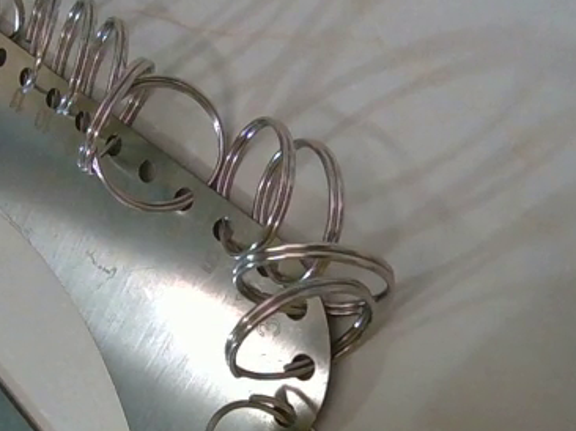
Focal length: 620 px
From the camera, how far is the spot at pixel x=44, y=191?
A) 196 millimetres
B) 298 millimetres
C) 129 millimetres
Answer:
C)
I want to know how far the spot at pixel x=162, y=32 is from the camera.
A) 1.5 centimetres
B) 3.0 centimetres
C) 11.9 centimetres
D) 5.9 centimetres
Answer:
C)
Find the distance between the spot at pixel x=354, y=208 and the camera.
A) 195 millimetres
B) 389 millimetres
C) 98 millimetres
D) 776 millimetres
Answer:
C)
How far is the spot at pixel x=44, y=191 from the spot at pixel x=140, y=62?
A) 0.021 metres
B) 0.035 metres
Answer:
B)
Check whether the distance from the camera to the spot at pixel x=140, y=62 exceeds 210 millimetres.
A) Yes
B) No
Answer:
B)
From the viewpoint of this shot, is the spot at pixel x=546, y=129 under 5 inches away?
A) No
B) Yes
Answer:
B)
